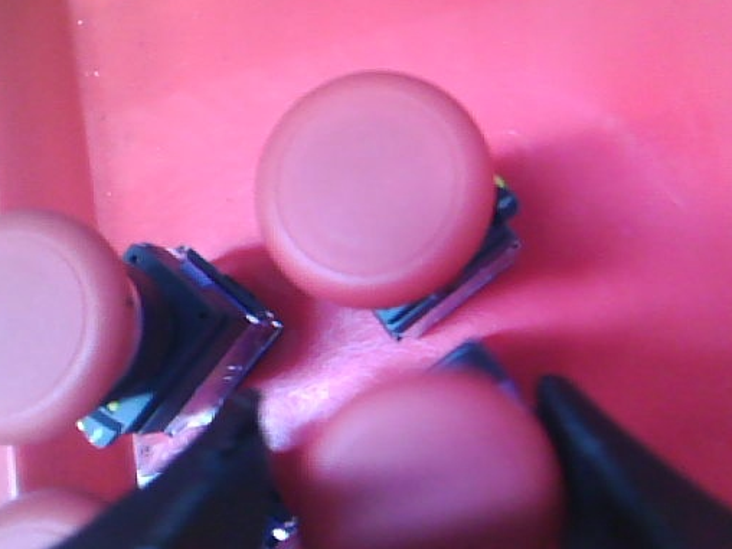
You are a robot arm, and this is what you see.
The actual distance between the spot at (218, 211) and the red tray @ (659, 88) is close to 12.0 cm.
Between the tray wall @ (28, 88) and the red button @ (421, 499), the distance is 16.5 cm.
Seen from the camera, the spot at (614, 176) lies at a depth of 17.6 cm.
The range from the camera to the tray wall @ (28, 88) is 19.7 cm.
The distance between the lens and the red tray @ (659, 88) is 17.7 cm.
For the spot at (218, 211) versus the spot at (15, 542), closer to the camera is the spot at (15, 542).
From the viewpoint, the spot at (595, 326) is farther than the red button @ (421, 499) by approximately 8.1 cm.
